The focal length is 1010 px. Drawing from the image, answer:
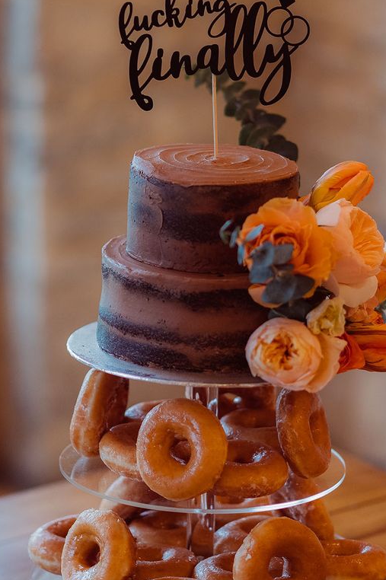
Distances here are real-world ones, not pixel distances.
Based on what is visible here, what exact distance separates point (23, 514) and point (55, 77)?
1.01 meters

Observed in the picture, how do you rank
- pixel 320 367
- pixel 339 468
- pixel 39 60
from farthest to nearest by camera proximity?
1. pixel 39 60
2. pixel 339 468
3. pixel 320 367

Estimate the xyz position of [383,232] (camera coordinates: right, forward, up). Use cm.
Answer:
(42, 220, 13)

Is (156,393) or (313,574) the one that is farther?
(156,393)

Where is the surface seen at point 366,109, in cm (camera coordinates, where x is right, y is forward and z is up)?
(39, 223, 40)

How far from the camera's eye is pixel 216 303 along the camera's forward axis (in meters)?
1.09

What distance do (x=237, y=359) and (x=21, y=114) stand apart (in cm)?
129

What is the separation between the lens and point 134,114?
2.31 m

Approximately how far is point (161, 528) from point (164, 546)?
0.21ft

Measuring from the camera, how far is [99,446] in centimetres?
121

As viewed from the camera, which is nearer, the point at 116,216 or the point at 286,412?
the point at 286,412

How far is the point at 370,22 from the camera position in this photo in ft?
7.17

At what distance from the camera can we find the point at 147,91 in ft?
7.57

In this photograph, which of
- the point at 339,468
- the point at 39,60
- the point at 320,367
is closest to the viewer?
the point at 320,367

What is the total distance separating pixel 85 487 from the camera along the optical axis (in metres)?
1.20

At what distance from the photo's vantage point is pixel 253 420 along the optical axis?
1287mm

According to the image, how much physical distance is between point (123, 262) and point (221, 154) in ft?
0.59

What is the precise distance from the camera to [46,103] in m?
2.20

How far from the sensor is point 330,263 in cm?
103

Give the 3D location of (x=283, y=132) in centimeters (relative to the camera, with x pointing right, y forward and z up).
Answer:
(22, 248, 39)

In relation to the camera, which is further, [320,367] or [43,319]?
[43,319]

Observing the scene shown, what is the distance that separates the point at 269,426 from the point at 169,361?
0.22 meters

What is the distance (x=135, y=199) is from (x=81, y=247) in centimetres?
120
